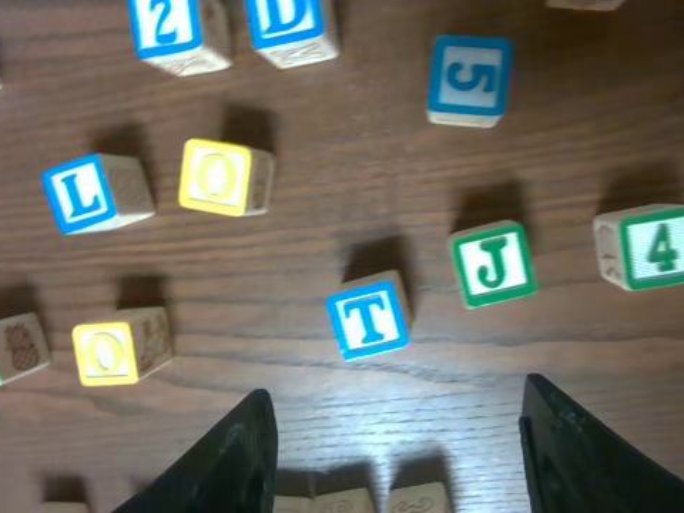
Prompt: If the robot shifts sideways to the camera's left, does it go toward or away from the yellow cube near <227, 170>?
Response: toward

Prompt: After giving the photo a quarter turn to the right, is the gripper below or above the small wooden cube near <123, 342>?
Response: below

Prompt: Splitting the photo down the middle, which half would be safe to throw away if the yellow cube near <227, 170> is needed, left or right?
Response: right

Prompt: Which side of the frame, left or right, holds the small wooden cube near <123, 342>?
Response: left

